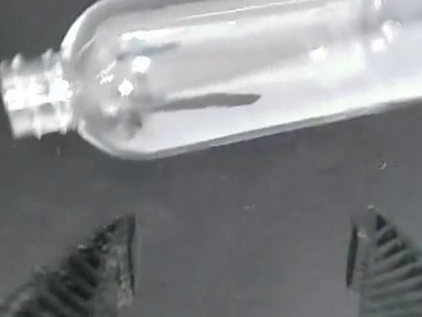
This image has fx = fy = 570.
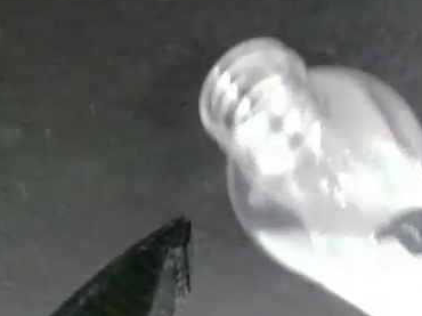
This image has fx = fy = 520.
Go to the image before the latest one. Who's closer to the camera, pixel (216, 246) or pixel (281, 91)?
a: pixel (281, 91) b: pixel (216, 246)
a
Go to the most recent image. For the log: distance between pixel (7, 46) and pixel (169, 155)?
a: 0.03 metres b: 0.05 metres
b
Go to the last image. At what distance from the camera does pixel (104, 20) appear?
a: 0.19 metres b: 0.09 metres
b
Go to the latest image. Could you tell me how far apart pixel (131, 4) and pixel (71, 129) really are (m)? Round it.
0.03 metres
